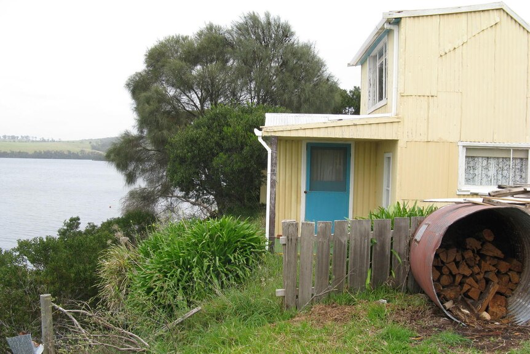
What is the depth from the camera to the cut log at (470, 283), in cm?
539.8
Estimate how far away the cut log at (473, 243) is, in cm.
541.4
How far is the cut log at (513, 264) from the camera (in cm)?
545.7
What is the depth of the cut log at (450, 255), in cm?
540.2
